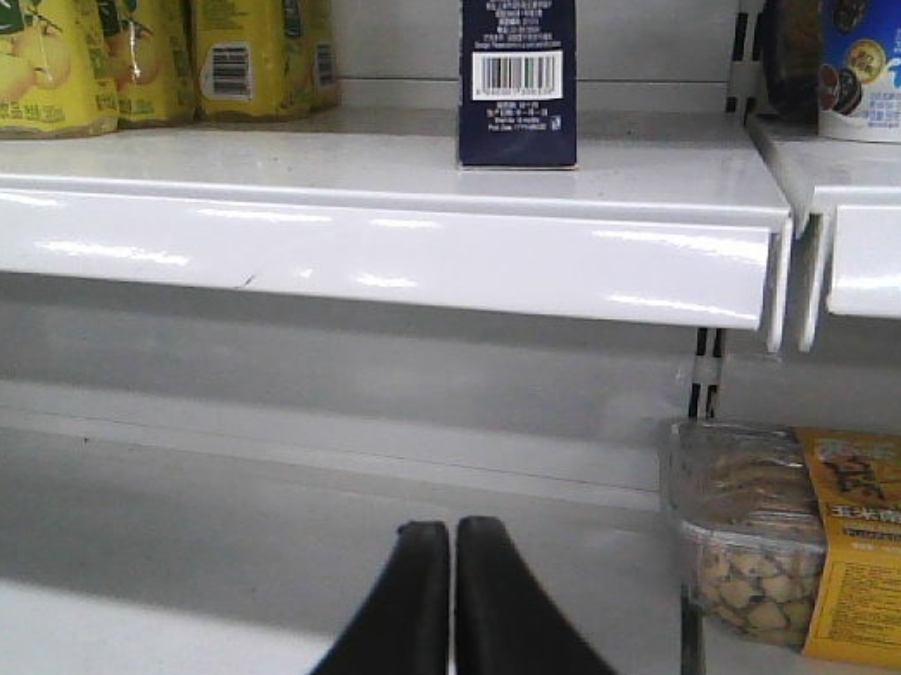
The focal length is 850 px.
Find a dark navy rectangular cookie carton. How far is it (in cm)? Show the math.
Pixel: (516, 25)
Opposite edges: (461, 75), (575, 75)
Apparent size = 575 − 461 = 114 px
Actual size ≈ 3.9 cm
Depth = focal length × actual size / apparent size = 850 × 3.9 / 114 = 29.1 cm
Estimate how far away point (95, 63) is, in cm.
40.5
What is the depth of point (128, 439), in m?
0.769
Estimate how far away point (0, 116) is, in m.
0.386
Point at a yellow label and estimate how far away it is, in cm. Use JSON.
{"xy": [900, 574], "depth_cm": 44.1}
